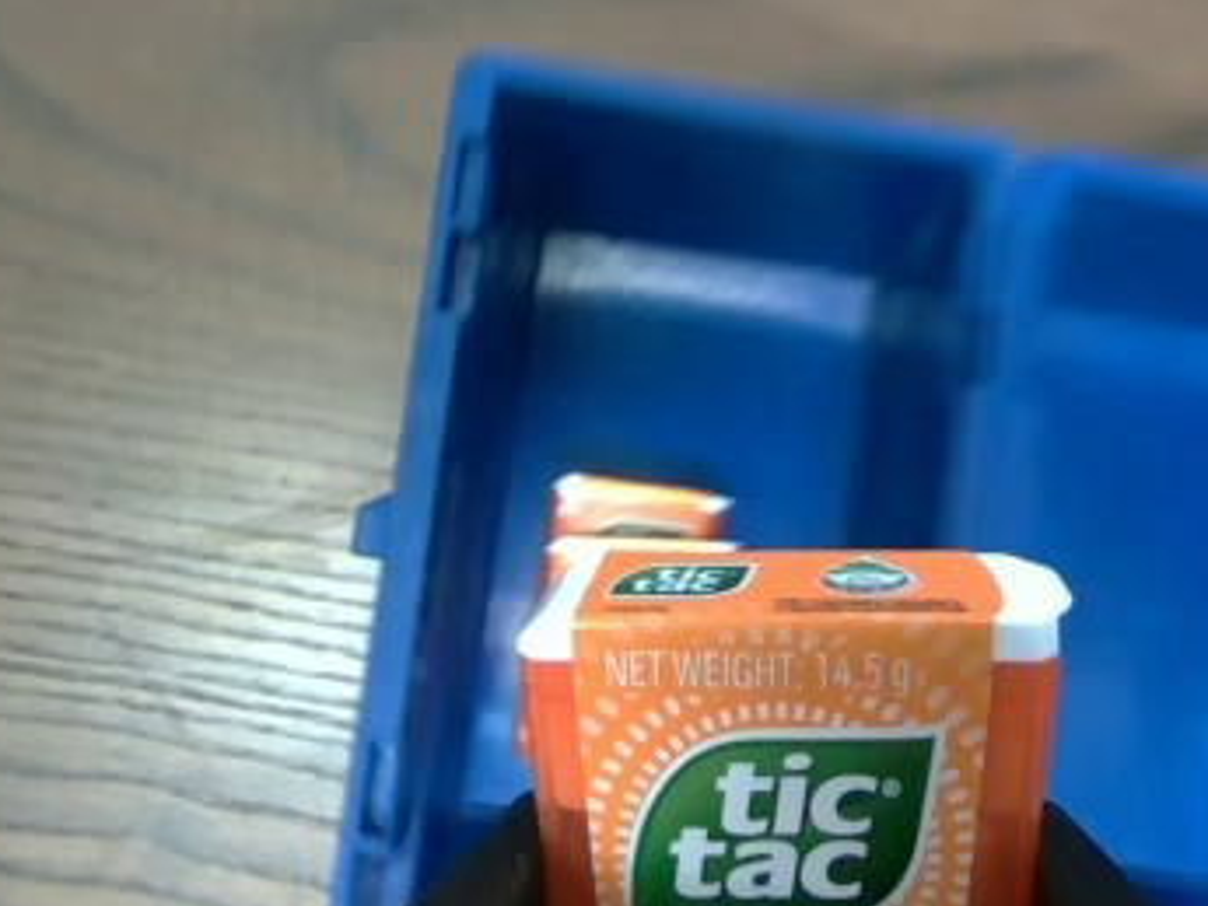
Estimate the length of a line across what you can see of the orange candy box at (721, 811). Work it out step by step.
Actual size ≈ 3.5 cm
Edge pixels: (539, 806), (1039, 821)
Size in pixels = √((1039 − 539)² + (821 − 806)²) = 500 px
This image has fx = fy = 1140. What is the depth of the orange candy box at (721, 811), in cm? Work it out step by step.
Distance = focal length × actual size ÷ size in pixels = 1140 × 3.5 ÷ 500 = 8.0 cm
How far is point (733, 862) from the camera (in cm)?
7.9
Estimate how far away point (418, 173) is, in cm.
27.6
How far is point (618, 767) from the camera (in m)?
0.077
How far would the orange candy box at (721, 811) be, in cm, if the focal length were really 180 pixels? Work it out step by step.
Distance = focal length × actual size ÷ size in pixels = 180 × 3.5 ÷ 500 = 1.3 cm
